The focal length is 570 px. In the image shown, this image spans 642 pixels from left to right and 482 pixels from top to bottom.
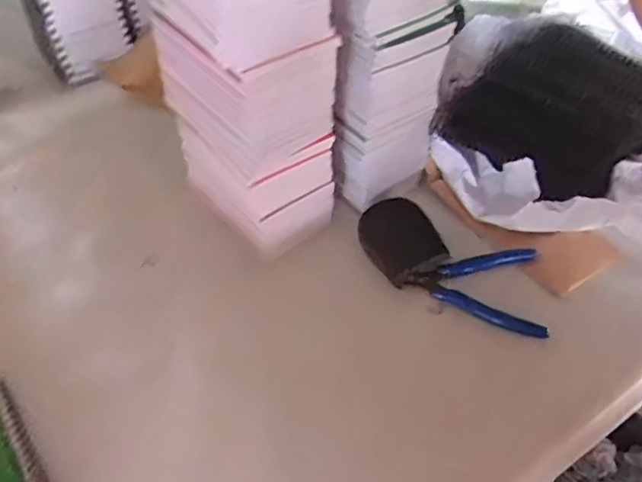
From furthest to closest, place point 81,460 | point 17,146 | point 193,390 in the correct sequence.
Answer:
point 17,146
point 193,390
point 81,460

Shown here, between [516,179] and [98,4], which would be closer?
[516,179]

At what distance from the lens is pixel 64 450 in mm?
414

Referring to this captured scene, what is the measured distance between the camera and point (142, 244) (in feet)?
1.829

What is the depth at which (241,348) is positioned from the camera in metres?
0.474

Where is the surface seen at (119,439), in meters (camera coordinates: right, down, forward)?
(-0.150, 0.148, 0.425)

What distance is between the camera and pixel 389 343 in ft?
1.568

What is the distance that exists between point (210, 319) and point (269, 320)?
52 millimetres

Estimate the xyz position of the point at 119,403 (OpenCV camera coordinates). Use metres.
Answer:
(-0.157, 0.127, 0.447)

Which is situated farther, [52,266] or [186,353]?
[52,266]

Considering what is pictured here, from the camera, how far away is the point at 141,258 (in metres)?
0.544

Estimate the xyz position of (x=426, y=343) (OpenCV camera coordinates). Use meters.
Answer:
(0.088, 0.086, 0.476)

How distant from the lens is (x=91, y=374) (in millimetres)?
466

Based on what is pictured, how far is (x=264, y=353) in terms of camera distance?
0.475 meters

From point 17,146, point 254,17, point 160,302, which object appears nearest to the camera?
point 254,17

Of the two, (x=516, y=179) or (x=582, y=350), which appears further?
(x=516, y=179)

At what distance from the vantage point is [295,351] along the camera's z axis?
47.8cm

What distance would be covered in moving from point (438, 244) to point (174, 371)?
248 mm

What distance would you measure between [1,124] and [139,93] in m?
0.156

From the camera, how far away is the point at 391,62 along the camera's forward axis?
44.3 cm

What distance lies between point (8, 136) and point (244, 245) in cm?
30.9

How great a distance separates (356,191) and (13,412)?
33.7cm

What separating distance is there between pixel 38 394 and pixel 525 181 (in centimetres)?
44.0
